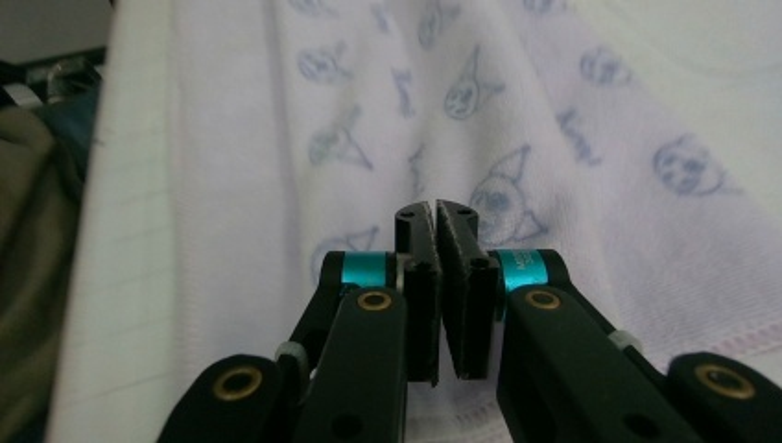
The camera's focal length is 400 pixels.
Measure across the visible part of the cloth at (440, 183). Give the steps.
Real span ≈ 21.6 cm
Edge pixels: (177, 195), (727, 171)
Span in the image = √((727 − 177)² + (195 − 171)²) = 551 px
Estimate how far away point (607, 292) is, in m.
0.11
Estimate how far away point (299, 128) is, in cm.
18.1
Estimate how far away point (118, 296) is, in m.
0.15
